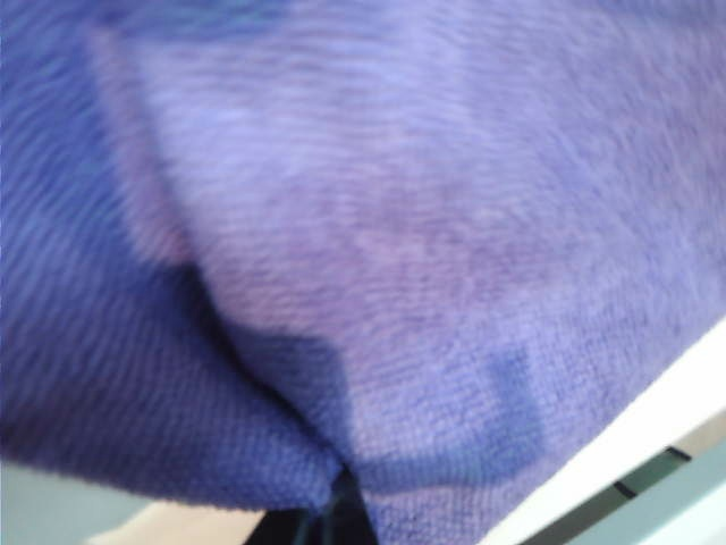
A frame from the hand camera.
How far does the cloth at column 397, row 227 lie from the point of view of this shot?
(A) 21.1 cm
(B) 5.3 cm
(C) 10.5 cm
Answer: C
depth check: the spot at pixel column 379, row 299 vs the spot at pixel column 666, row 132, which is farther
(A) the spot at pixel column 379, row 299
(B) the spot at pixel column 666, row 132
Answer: B
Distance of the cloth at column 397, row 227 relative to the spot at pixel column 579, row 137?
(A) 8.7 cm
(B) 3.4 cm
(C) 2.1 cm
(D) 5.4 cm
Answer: D
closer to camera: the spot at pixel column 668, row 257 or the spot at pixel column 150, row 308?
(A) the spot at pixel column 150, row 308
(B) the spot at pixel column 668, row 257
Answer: A
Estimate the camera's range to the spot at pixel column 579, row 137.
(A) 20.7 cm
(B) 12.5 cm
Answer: B
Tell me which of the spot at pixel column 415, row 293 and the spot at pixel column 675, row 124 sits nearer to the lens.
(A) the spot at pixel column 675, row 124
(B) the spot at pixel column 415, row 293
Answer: B
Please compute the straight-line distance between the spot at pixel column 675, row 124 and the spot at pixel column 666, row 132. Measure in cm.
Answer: 0.4 cm
